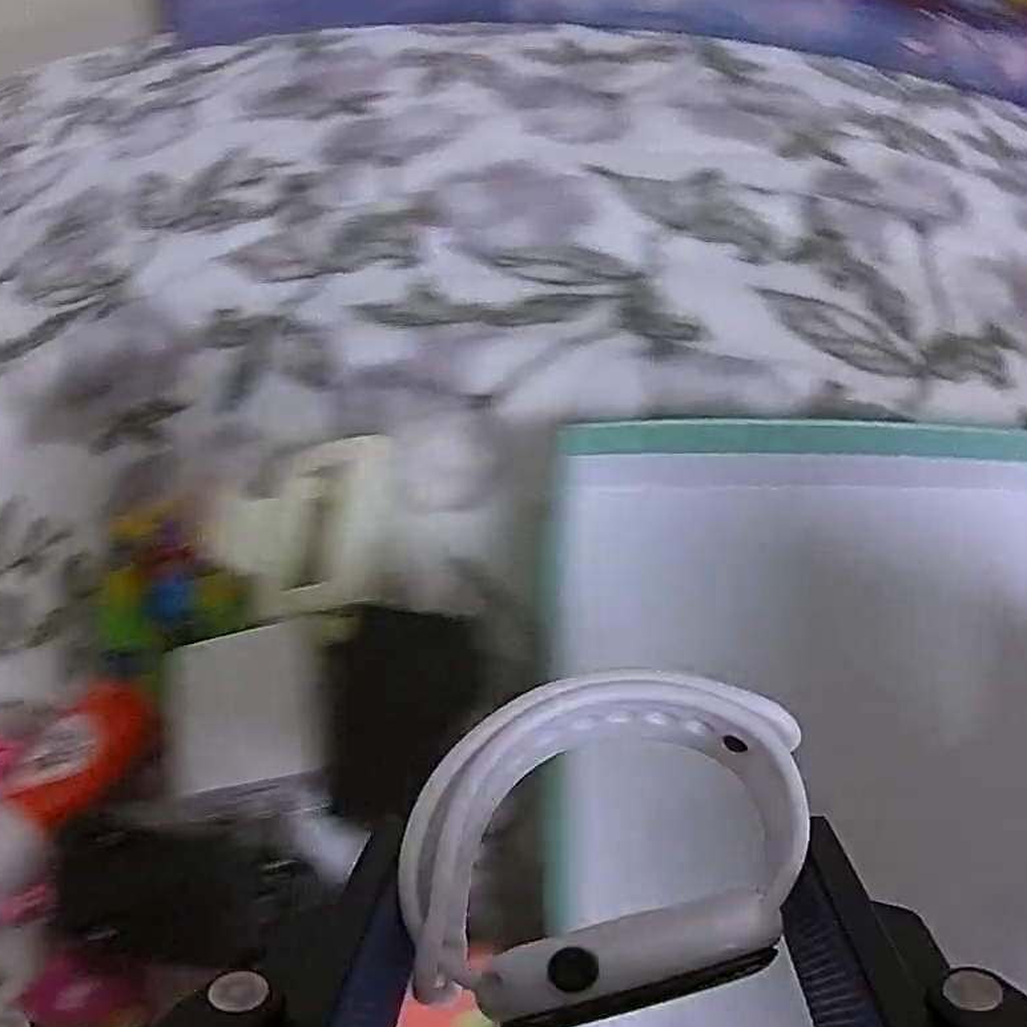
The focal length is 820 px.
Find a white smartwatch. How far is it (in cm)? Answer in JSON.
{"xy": [668, 953], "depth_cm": 9.1}
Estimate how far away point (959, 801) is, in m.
0.206
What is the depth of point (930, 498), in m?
0.237
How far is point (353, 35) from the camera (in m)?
0.330
